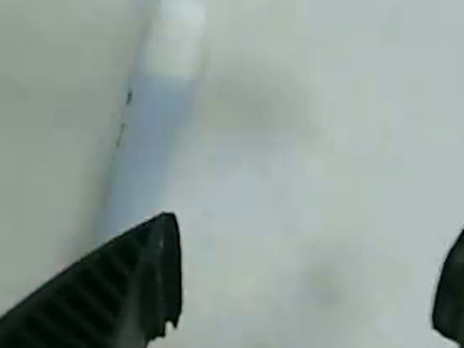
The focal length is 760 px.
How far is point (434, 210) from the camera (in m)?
0.169
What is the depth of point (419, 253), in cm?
17.3
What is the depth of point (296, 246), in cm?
17.4
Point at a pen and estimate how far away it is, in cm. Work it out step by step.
Pixel: (152, 96)
Endpoints: (124, 113), (180, 129)
Size in the image = sqrt((180 - 124)^2 + (129 - 113)^2) = 58 px
Real size: about 1.3 cm
Distance from the camera = focal length * real size / size in the image = 760 * 1.3 / 58 = 17.0 cm
